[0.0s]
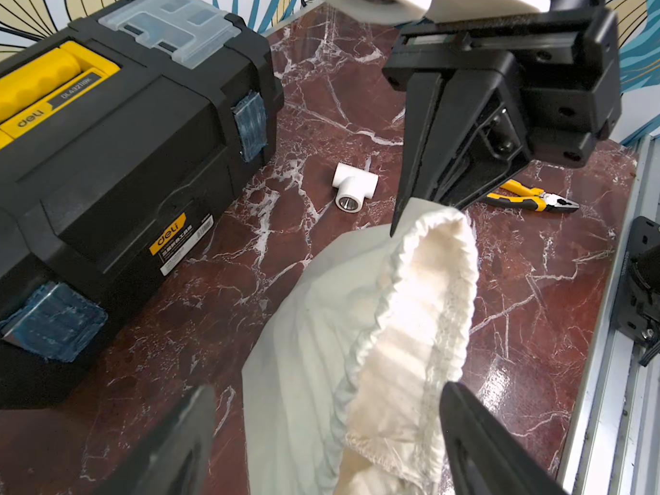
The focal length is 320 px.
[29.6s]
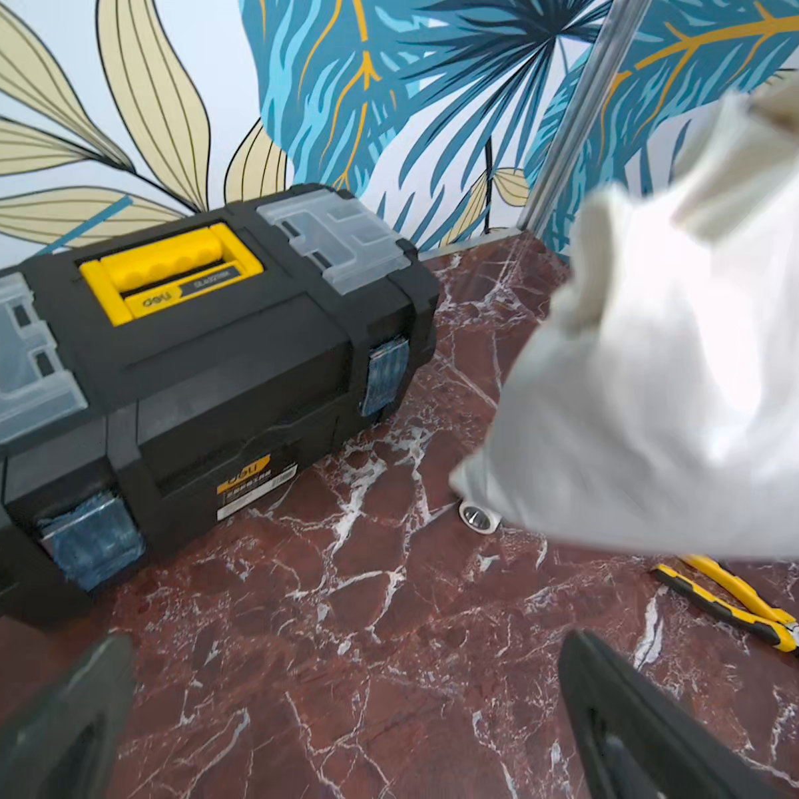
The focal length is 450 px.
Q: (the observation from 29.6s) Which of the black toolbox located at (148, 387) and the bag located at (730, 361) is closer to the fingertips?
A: the bag
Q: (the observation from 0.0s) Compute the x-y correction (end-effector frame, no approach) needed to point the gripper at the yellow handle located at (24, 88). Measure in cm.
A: 27cm to the left / 5cm up
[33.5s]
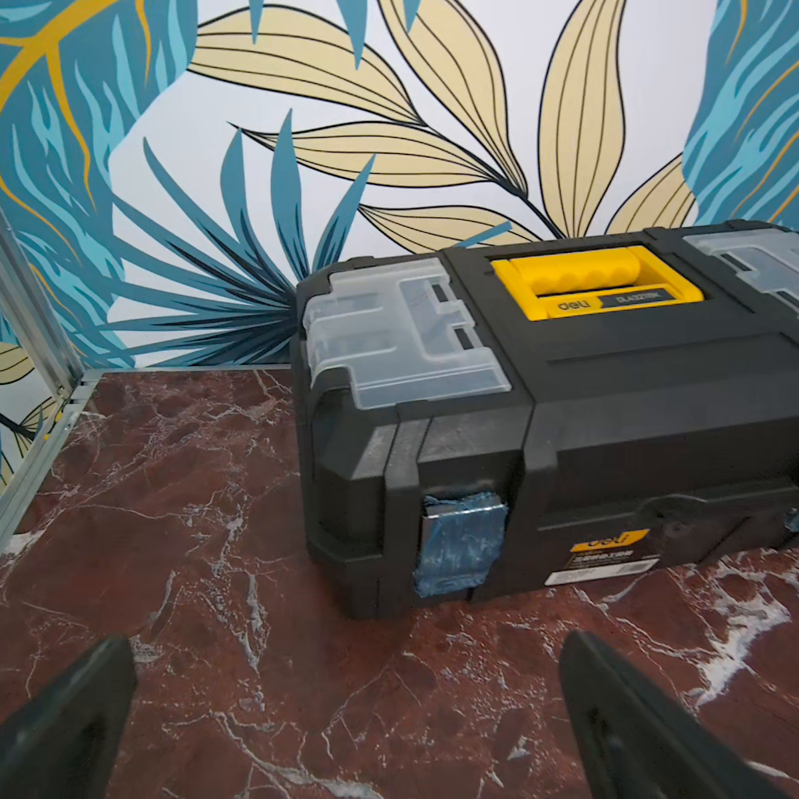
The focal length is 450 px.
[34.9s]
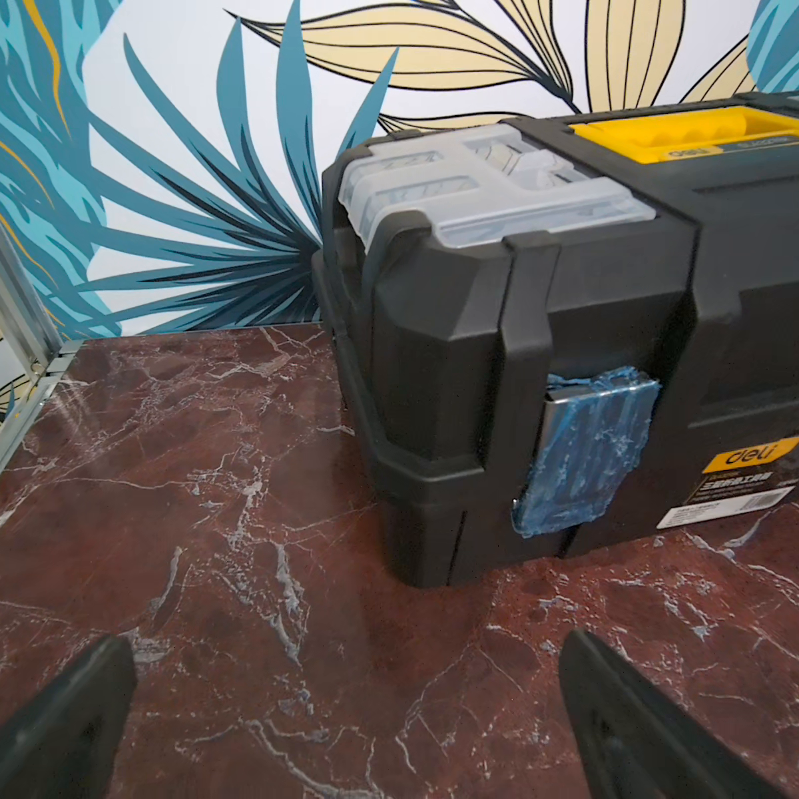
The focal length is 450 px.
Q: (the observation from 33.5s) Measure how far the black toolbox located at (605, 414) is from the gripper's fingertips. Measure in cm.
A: 19cm
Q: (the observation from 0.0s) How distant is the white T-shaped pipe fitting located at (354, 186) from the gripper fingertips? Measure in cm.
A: 37cm
